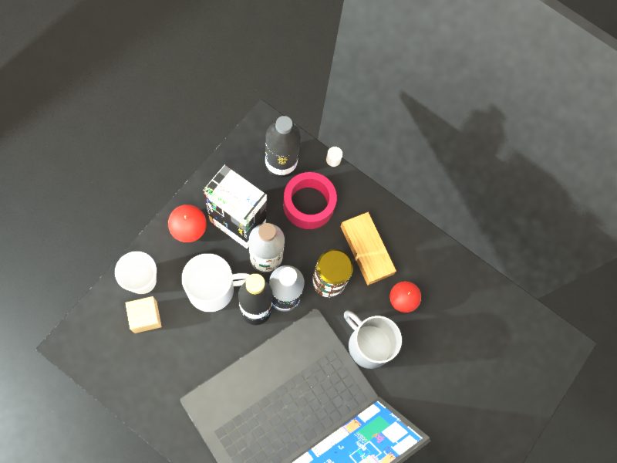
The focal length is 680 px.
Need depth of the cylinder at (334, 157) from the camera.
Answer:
~4.6 feet
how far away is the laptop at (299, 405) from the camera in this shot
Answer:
~4.1 feet
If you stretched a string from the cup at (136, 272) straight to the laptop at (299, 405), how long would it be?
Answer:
~1.3 feet
